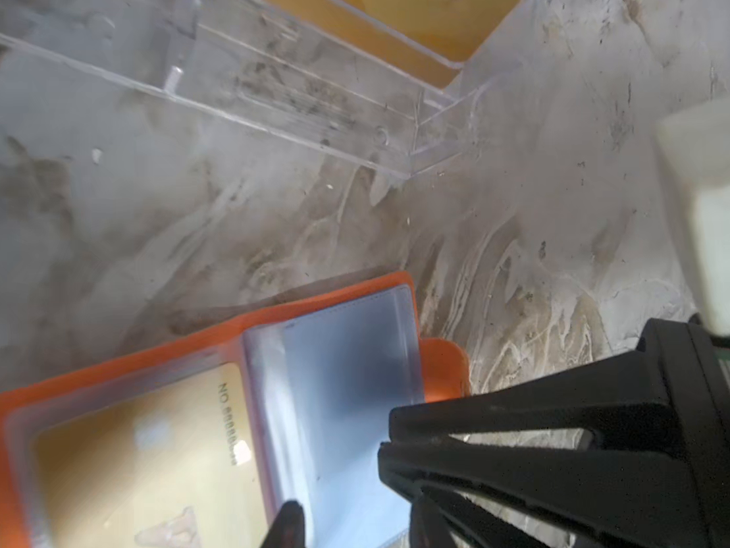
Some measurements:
- How far from the camera would you say the gold credit card at [143, 510] is? A rough figure will do. Answer in a sentence.
- Along the camera's viewing axis, the gold credit card at [143, 510] is 5 inches out.
- Distance of pixel [170, 459] from camera < 11 inches? Write 1 for yes and 0 for no.
- 1
- Tell me the distance from the camera to pixel [698, 513]. A rough figure will do. Answer in a sentence.
- The distance between the lens and pixel [698, 513] is 4 inches.
- distance camera pixel [464, 456]
A rough figure will do. Answer in a sentence.
- The distance from the camera to pixel [464, 456] is 5 inches.
- Can you tell how far pixel [449, 178] is from the camera? A rough figure will do. Answer in a sentence.
- Along the camera's viewing axis, pixel [449, 178] is 8 inches out.
- distance camera pixel [663, 344]
A rough figure will do. Answer in a sentence.
- In this image, the depth of pixel [663, 344] is roughly 5 inches.
